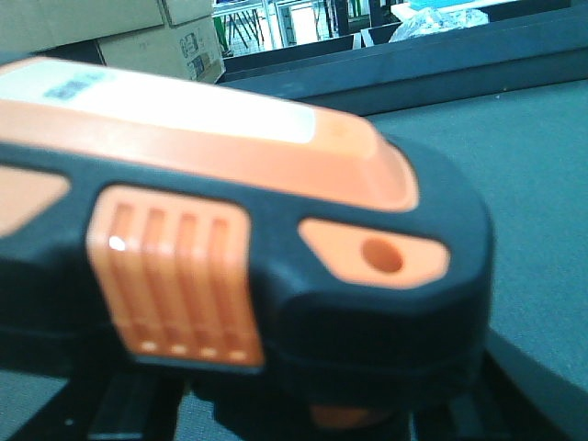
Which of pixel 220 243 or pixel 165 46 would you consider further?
pixel 165 46

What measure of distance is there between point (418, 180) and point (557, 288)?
9.88 inches

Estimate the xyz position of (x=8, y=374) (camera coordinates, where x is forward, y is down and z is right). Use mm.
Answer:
(308, 114, -192)

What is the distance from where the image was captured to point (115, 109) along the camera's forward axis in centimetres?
7.4

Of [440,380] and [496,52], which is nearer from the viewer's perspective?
[440,380]

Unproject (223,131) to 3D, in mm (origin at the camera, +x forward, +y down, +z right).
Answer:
(74, -12, -11)

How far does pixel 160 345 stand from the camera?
0.065 m

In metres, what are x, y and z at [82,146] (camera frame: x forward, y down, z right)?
(0.065, -0.009, -0.030)

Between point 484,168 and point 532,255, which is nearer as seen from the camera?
point 532,255

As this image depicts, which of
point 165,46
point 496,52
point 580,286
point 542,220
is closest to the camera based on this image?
point 580,286

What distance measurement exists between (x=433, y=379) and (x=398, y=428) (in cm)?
2.4

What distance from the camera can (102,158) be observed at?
6.4cm

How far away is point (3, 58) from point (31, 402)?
26.6cm

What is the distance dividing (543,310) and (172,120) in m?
0.261

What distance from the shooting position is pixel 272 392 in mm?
69

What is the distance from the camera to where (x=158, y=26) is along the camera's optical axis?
65.4cm

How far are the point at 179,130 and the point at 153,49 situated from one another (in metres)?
0.664

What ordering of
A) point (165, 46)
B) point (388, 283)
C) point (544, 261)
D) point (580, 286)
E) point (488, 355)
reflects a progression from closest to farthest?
point (388, 283) → point (488, 355) → point (580, 286) → point (544, 261) → point (165, 46)

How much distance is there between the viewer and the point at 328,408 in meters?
0.070

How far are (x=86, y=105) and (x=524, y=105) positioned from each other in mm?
581

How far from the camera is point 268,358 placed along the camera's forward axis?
0.063 metres

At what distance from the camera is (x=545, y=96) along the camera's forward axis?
56.2 cm

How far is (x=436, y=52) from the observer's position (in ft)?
1.937
